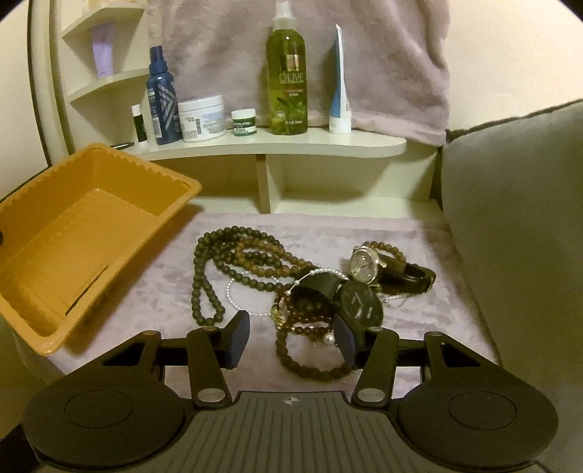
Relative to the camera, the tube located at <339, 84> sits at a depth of 0.27 m.
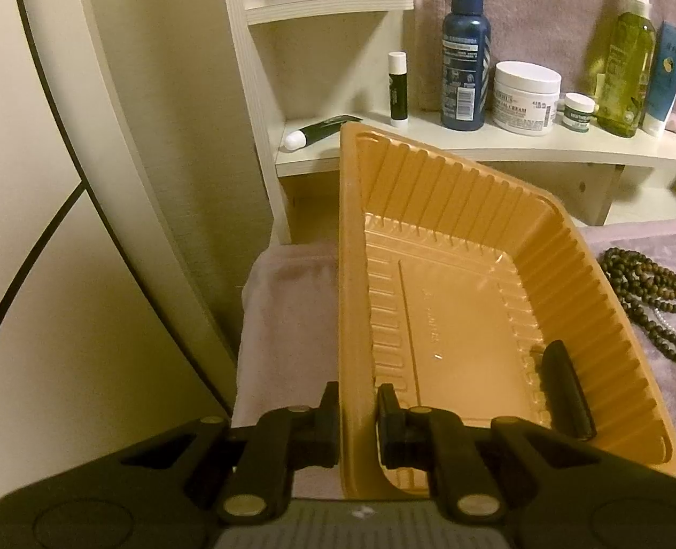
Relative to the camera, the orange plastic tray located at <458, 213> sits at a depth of 0.32 m.
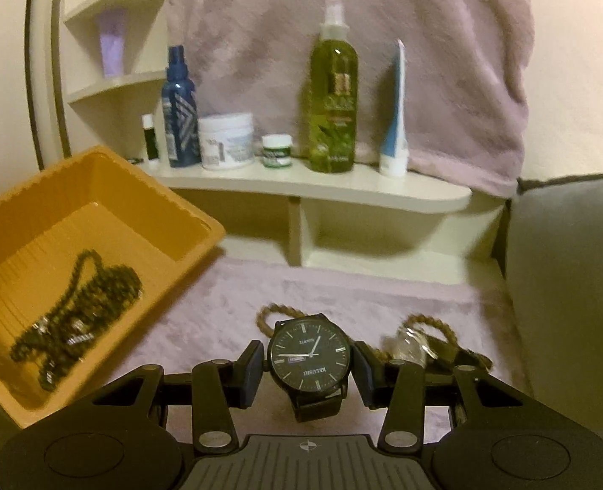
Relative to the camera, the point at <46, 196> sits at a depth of 0.28 m.
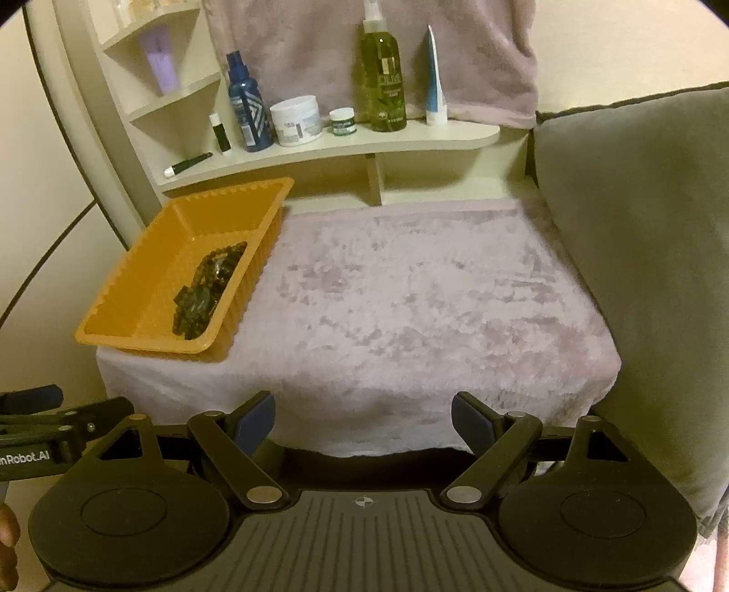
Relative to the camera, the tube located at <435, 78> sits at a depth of 0.35 m.
